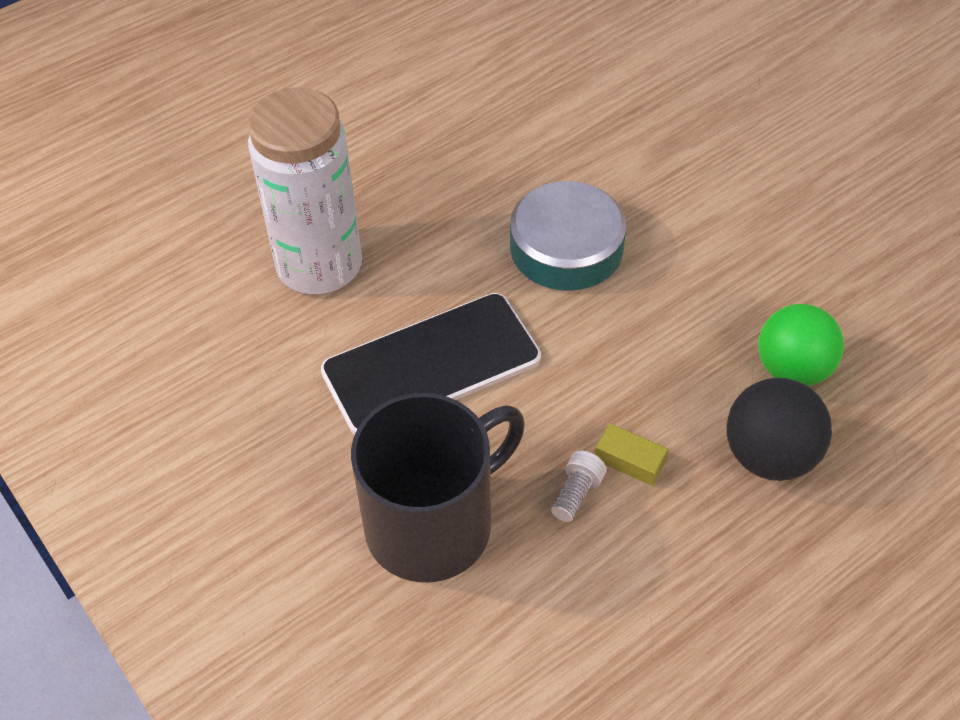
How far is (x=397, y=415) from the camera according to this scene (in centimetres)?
79.5

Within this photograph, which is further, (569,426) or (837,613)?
(569,426)

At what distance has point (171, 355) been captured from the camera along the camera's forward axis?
0.919 metres

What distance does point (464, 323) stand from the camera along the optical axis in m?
0.921

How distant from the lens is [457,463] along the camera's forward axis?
837 mm

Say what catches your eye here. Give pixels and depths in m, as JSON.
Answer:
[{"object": "jar", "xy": [305, 189], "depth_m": 0.853}]

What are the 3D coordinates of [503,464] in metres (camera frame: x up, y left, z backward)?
(-0.068, -0.015, -0.838)

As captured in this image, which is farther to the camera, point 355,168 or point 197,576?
point 355,168

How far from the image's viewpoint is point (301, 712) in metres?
0.764

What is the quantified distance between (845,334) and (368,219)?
0.366 meters

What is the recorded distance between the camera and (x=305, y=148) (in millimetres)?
828

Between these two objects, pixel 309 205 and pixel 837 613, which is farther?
pixel 309 205

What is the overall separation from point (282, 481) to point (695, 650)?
289 millimetres

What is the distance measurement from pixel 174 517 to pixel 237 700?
13.6 cm

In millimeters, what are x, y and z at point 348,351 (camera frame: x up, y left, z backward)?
(6, 93, -908)

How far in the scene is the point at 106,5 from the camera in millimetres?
1145

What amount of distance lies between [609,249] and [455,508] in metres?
0.267

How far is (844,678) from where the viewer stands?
30.37 inches
